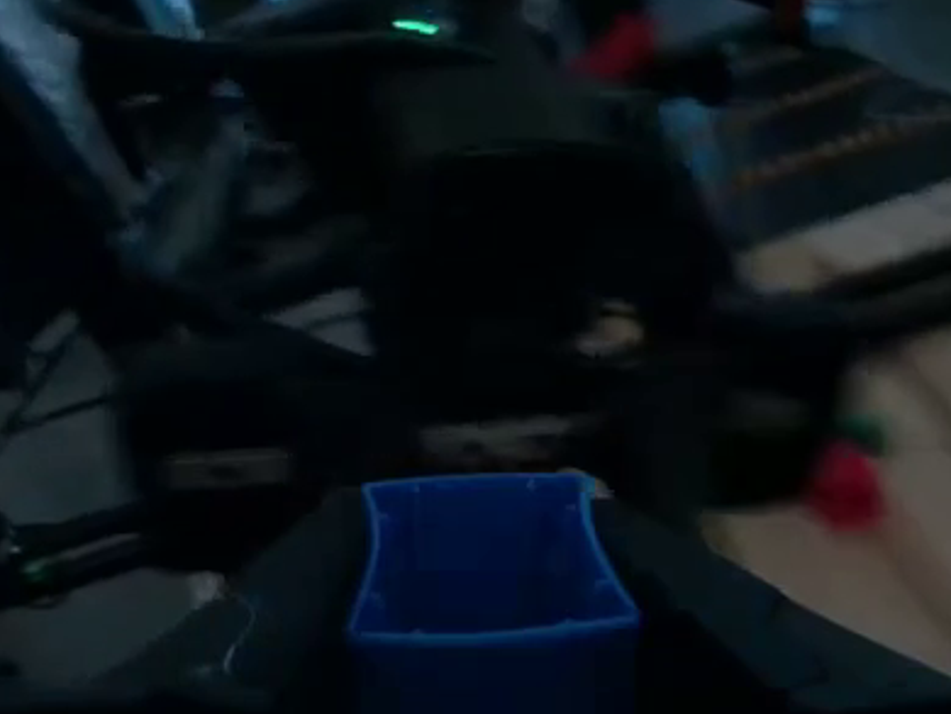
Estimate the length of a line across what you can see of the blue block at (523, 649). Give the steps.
True size: about 2.8 cm
Endpoints: (352, 649), (635, 649)
Size in the image = 635 - 352 = 283 px
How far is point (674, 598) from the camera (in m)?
0.076
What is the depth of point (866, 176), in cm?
232.8
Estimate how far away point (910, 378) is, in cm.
52.1
